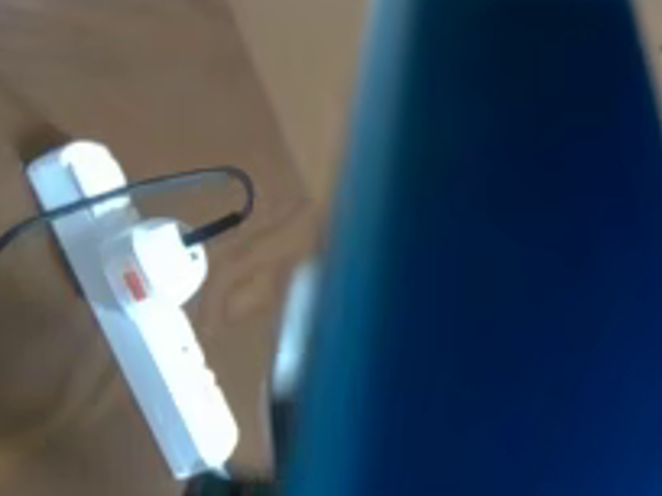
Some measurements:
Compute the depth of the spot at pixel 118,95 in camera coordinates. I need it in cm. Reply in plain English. The estimated depth of the spot at pixel 118,95 from the camera is 76.8 cm.
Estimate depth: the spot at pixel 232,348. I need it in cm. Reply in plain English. Relative to the camera, the spot at pixel 232,348 sits at a depth of 77.5 cm.
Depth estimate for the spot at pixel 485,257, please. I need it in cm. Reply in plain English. In camera coordinates, the spot at pixel 485,257 has a depth of 6.6 cm.
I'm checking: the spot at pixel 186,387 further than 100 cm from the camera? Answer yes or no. No
